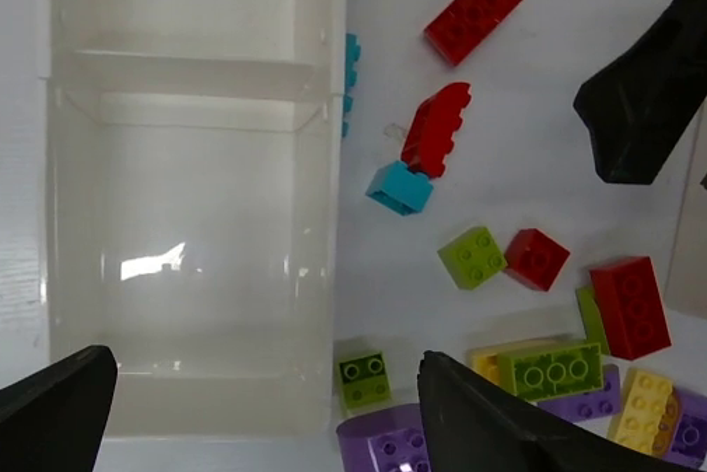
**Suppose the picture is rotated 270 degrees counterclockwise. Is the white tray @ (195, 93) then in the top or bottom half?**
top

**During a left-to-right gripper sweep in the camera's view, is the small cube @ (403, 191) reached after or before the gripper's present spot?**
after

